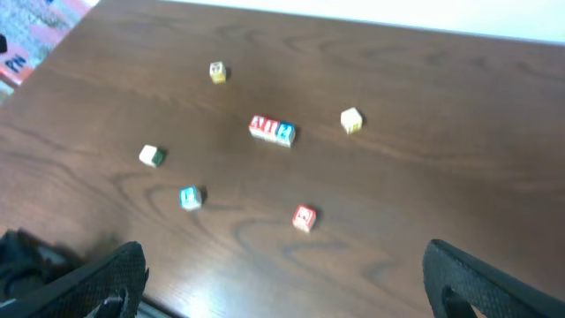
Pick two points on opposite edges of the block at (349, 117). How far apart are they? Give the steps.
Real span ≈ 4.3 cm
Opposite edges: (346, 110), (356, 130)
Span in pixels = √((356 - 346)² + (130 - 110)²) = 22 px
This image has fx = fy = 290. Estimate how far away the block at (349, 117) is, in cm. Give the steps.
Depth = focal length · real span / span in pixels = 290 · 4.3 / 22 = 56.7 cm
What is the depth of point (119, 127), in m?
0.68
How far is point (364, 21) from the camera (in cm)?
70.4
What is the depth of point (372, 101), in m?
0.59
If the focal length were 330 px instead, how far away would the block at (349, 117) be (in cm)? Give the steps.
Depth = focal length · real span / span in pixels = 330 · 4.3 / 22 = 64.5 cm
